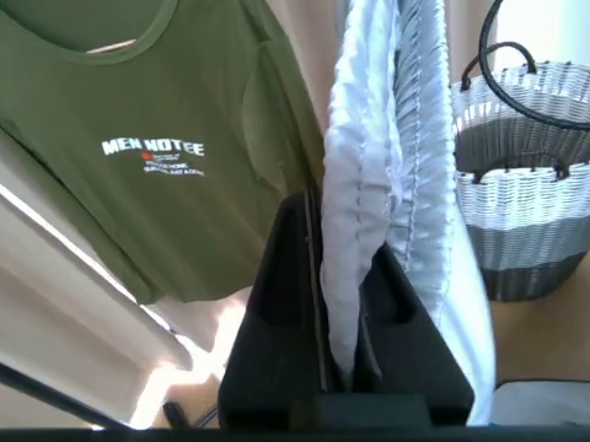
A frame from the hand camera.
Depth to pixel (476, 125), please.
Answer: about 98.2 cm
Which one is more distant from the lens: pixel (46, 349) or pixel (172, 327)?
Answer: pixel (172, 327)
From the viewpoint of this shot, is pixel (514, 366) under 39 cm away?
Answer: no
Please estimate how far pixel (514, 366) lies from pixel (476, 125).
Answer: about 57.5 cm
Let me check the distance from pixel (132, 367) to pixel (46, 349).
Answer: about 26.8 cm
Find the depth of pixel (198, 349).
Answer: about 111.5 cm
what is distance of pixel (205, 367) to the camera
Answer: about 113.7 cm
